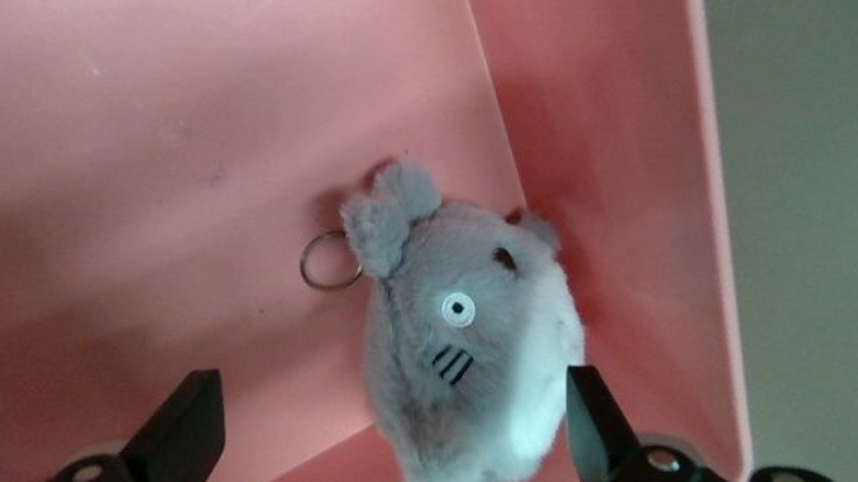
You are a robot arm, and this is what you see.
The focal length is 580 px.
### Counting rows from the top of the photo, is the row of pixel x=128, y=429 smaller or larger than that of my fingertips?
larger

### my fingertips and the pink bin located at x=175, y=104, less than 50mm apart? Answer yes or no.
no

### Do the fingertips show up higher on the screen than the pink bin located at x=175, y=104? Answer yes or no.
no

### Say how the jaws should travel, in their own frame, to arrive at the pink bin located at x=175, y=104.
left 70mm; up 77mm; forward 27mm

